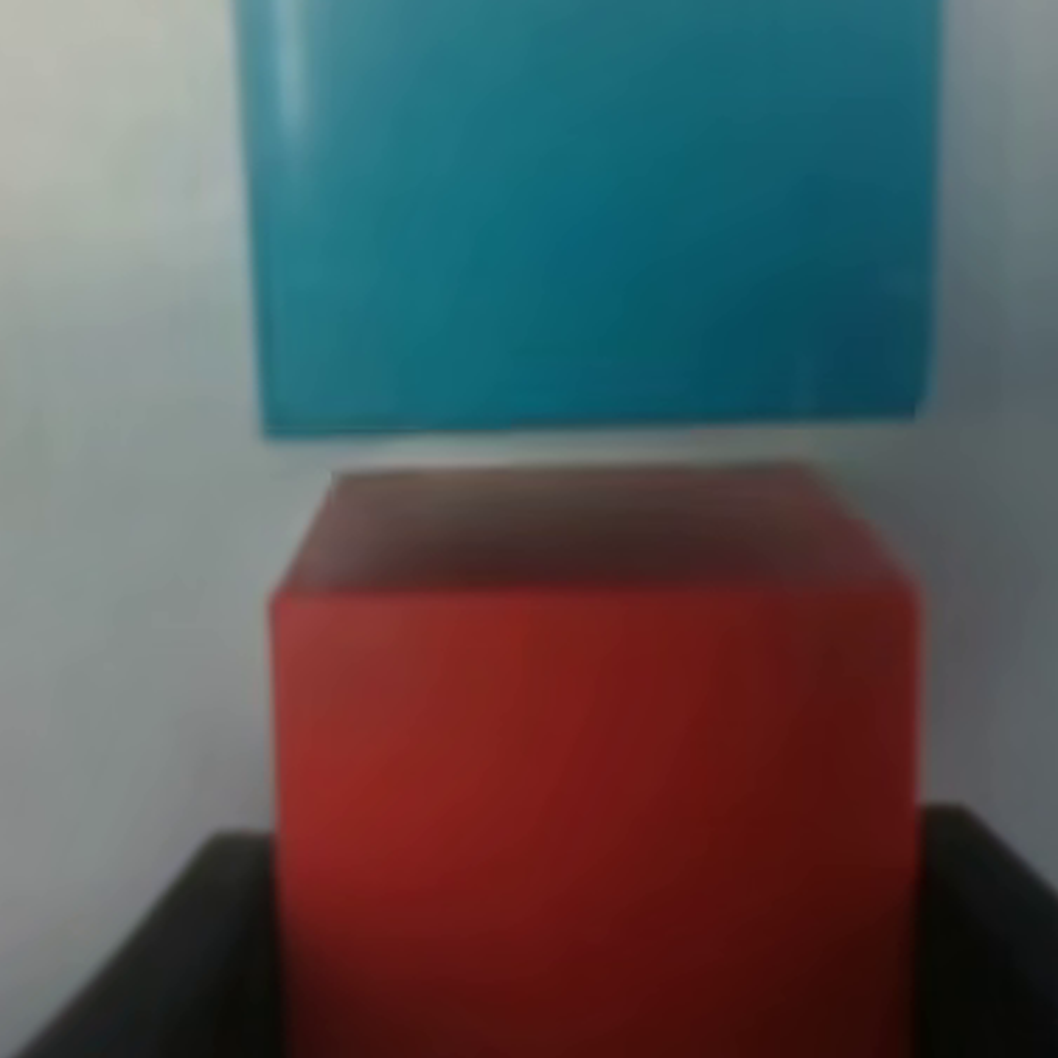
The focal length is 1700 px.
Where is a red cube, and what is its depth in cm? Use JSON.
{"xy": [596, 784], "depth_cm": 10.2}
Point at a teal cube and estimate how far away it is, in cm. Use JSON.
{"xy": [593, 113], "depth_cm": 9.8}
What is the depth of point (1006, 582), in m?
0.142
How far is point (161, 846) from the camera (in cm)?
14.1
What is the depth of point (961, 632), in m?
0.142
